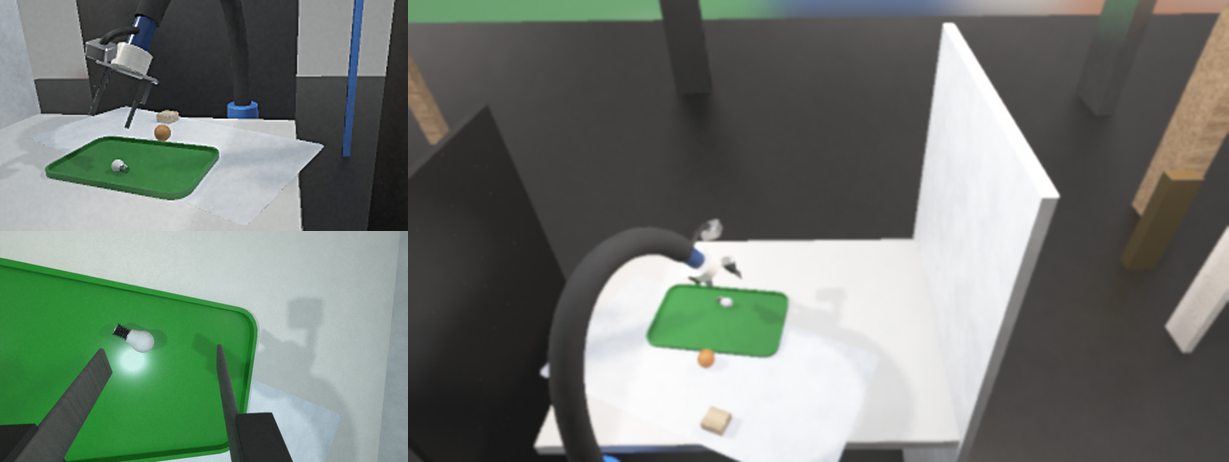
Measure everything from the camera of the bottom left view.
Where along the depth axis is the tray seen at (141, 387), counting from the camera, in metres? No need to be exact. ~0.21 metres.
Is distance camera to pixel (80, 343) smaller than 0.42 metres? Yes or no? Yes.
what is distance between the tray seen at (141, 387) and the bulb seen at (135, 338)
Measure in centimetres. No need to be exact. ~6 centimetres.
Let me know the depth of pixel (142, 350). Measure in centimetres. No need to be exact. ~19 centimetres.
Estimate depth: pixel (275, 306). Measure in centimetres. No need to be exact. ~27 centimetres.
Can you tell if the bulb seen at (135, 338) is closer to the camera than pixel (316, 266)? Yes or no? Yes.
